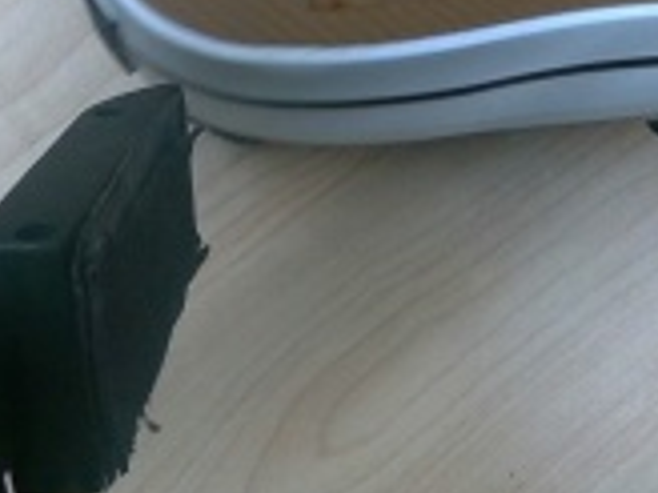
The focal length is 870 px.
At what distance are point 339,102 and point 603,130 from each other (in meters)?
0.09

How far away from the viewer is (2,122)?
215 mm

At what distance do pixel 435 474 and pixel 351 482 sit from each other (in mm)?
19

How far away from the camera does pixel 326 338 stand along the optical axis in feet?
0.68

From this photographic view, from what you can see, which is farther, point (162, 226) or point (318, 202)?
point (318, 202)

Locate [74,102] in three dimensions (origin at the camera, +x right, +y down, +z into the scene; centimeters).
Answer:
(-6.2, -3.5, 21.4)

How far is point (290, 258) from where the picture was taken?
0.21 metres

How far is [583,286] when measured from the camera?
7.99 inches

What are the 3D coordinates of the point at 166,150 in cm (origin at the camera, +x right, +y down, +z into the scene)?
(-1.8, -1.1, 9.9)

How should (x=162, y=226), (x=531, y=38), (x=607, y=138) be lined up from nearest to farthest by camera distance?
(x=162, y=226), (x=531, y=38), (x=607, y=138)

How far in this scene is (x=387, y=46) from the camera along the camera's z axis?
13.6cm

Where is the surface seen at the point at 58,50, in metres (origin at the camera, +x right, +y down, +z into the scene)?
(-0.066, -0.049, 0.215)

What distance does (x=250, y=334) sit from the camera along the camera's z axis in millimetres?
207

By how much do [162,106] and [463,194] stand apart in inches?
4.56

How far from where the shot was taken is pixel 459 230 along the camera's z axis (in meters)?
0.21

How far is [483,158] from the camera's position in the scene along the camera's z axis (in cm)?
20.7

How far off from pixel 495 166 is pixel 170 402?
0.308 ft

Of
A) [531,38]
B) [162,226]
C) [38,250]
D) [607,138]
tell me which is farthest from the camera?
[607,138]

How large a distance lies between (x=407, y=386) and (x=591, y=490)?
0.05 metres

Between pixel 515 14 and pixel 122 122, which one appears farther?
pixel 515 14

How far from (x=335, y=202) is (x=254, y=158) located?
0.02m

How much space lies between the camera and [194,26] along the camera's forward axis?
0.460ft

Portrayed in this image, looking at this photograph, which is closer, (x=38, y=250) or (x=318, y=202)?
(x=38, y=250)
